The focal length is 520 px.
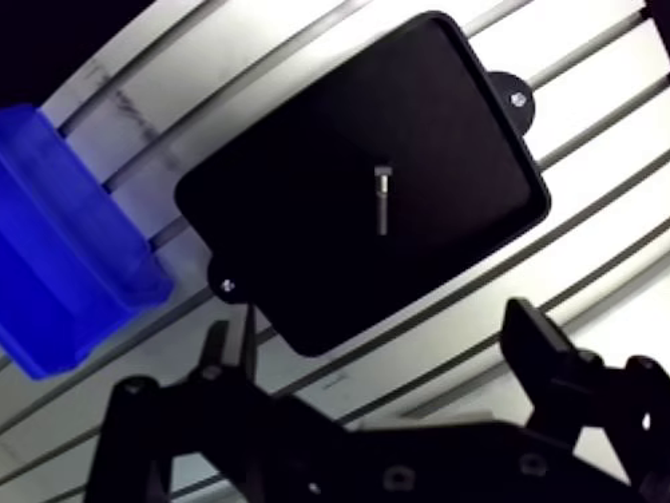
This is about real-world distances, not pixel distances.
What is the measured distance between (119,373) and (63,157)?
180mm

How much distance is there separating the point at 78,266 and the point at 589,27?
0.387 meters

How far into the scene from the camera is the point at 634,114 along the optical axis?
0.999 ft

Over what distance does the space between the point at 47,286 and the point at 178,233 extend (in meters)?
0.116

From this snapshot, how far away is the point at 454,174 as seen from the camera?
31.4 cm

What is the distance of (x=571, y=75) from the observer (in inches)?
11.62

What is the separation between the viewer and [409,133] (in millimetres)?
304

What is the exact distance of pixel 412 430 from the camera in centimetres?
10.6

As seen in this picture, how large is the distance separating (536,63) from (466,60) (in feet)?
0.168

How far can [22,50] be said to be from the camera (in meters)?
1.035

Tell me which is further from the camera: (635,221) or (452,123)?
(635,221)

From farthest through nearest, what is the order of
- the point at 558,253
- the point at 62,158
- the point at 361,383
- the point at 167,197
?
the point at 361,383, the point at 558,253, the point at 167,197, the point at 62,158

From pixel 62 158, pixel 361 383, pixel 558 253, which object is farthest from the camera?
pixel 361 383

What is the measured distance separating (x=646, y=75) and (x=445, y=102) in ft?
0.502

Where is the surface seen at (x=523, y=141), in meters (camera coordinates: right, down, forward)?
(0.115, -0.067, 0.293)

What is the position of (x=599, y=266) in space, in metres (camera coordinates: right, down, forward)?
(0.201, 0.011, 0.352)

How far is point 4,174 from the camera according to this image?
307 mm

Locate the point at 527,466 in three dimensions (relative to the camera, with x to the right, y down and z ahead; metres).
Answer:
(0.035, 0.038, 0.082)

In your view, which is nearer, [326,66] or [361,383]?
[326,66]

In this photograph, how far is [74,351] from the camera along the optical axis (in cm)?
32.6

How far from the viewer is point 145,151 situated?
1.030ft

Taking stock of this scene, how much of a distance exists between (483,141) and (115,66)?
235mm

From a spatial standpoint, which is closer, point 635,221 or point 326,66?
point 326,66
